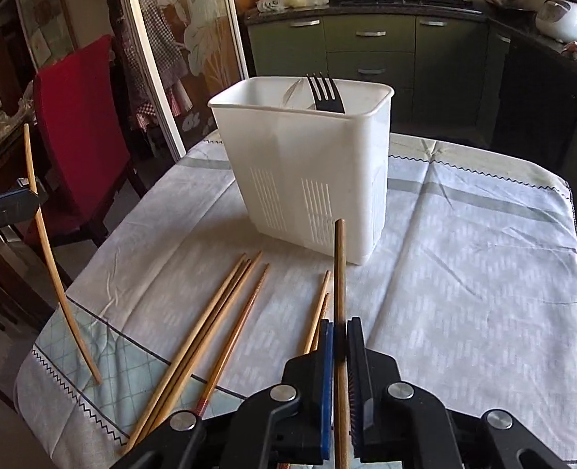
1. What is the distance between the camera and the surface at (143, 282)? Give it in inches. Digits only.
13.3
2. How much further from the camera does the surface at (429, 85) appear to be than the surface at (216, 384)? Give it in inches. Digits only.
49.5
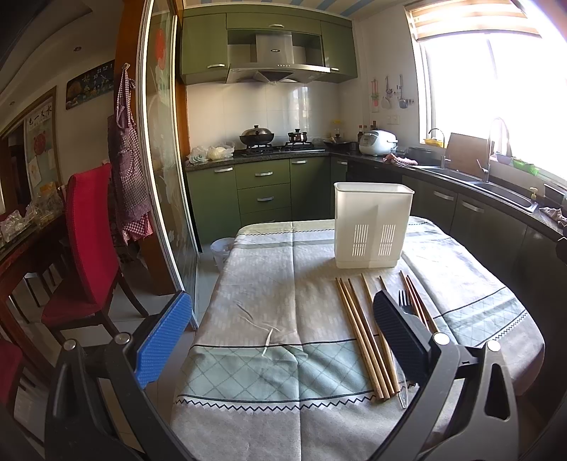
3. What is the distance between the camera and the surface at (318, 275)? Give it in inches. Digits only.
15.9
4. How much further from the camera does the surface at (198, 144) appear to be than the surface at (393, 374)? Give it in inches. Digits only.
70.7
